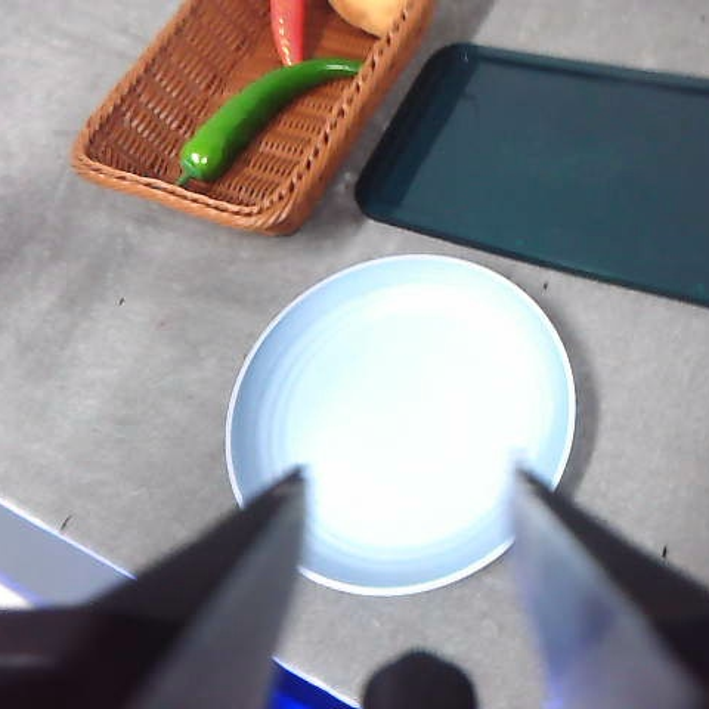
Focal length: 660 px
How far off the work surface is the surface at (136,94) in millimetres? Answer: 54
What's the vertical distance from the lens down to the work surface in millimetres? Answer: 358
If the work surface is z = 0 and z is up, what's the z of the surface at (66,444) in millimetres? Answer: 0
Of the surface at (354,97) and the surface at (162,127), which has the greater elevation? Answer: surface at (354,97)
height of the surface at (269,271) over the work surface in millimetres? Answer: 0
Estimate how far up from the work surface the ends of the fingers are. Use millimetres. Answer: 237
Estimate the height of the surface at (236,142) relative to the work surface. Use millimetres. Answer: 28
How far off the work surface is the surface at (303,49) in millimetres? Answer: 22
